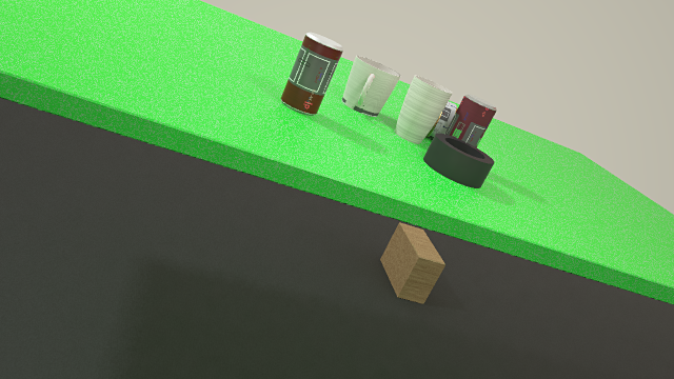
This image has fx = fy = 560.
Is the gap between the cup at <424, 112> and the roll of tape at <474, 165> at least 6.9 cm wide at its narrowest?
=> Nope.
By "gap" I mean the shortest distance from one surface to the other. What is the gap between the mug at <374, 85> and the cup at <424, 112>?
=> 4.0 cm.
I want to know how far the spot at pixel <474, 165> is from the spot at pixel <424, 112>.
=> 16.3 cm.
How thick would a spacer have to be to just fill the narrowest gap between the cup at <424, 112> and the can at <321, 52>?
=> 17.7 cm.
